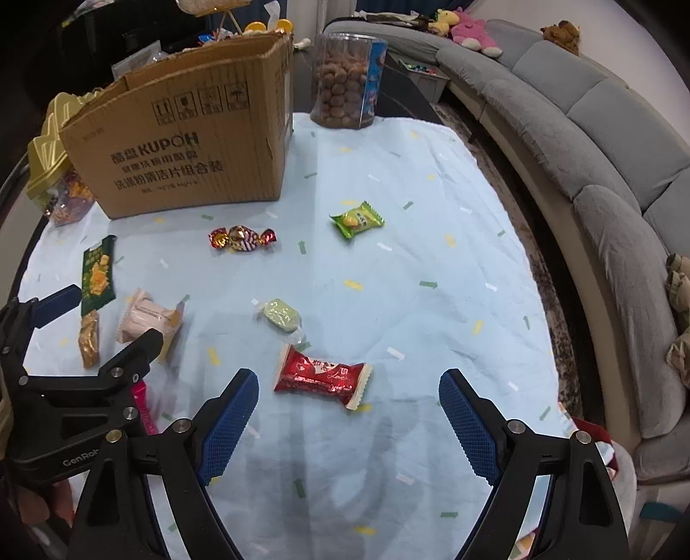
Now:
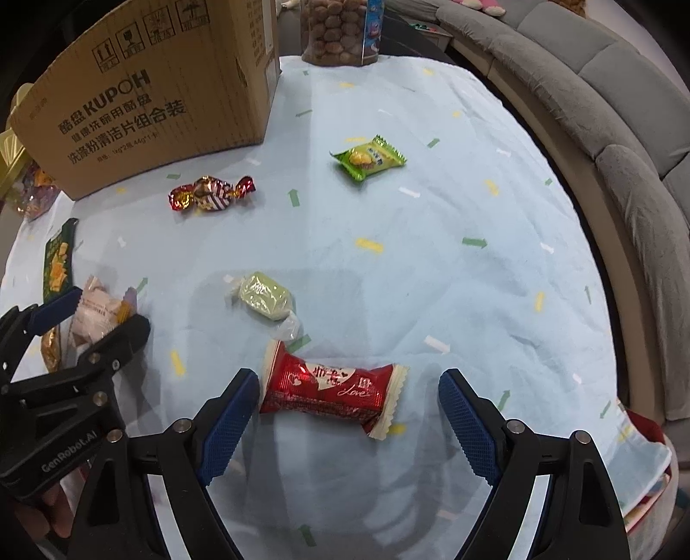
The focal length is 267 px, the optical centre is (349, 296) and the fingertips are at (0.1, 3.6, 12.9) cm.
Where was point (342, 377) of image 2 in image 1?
[330, 367]
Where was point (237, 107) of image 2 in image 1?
[264, 174]
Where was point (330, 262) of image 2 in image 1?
[326, 294]
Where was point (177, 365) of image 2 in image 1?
[214, 358]
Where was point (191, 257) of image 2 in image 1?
[226, 284]
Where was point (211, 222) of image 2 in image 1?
[241, 260]
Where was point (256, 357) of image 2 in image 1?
[273, 355]
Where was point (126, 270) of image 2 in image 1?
[167, 286]
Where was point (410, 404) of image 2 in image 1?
[374, 390]
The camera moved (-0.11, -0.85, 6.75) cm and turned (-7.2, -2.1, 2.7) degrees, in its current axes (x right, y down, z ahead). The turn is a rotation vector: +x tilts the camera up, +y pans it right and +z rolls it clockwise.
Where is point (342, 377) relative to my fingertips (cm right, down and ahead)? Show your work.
In image 1: (330, 367)
Lens distortion: small
Corrected for the turn = (330, 367) rotated by (7.2, 2.1, -2.7) degrees = (343, 333)
Disparity in y = 333 - 377 = -44 px
Pixels from centre = 333 - 296 = 37 px
Depth = (focal length × move down - pixels from centre × move ahead) / disparity = (267 × (-0.85) - 37 × 6.75) / (-44) = (-226.95 - 249.75) / (-44) = -476.7 / (-44) = 10.8 cm
Right of the camera = (x - centre x) × depth / focal length = (342 - 349) × 10.8 / 267 = -0.3 cm
Down from the camera = (y - centre y) × depth / focal length = (377 - 296) × 10.8 / 267 = 3.3 cm
Offset = (right, down, depth) - fingertips = (-0.3, 3.3, 10.8) - (0.1, 3.6, 12.9) = (-0.4, -0.3, -2.1) cm
Between the fingers? yes
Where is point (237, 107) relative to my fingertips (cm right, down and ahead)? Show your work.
In image 1: (264, 174)
Lens distortion: too large to triangulate
Depth ≈ 13.1 cm
Right of the camera ≈ -7.3 cm
Down from the camera ≈ -12.4 cm
Offset = (right, down, depth) - fingertips = (-7.3, -12.4, 13.1) - (0.1, 3.6, 12.9) = (-7.4, -16.0, 0.2) cm
Between the fingers? no
